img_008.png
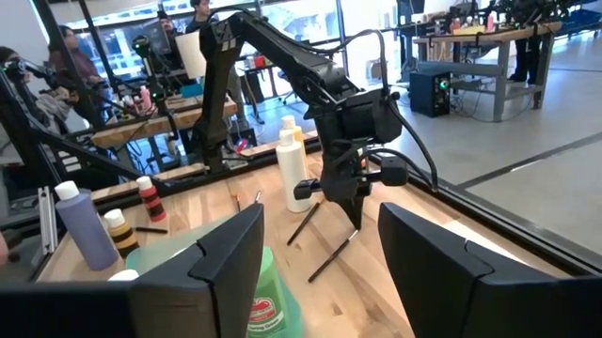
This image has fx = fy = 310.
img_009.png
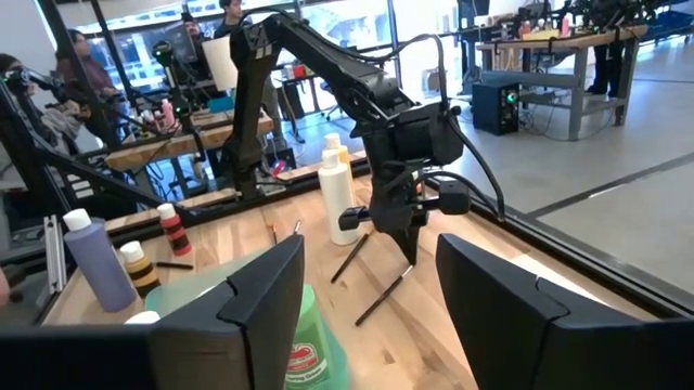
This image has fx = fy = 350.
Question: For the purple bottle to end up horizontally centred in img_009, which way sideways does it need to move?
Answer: Right

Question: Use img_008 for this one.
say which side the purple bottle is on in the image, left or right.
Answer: Left

